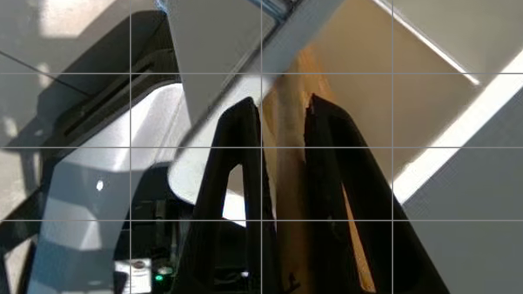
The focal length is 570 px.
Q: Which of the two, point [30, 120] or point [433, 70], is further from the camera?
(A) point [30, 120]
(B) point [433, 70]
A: (A)
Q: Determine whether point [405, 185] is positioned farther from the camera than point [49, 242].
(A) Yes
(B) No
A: (B)
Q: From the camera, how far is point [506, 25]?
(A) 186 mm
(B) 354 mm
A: (A)
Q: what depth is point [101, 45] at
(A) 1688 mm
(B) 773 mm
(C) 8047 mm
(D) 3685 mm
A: (B)
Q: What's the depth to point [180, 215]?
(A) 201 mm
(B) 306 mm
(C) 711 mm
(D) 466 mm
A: (C)
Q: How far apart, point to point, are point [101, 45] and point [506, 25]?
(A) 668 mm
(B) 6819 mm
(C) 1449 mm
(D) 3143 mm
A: (A)
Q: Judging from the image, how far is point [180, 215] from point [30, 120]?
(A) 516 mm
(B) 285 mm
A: (B)
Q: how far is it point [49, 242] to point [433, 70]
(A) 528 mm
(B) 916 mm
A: (A)
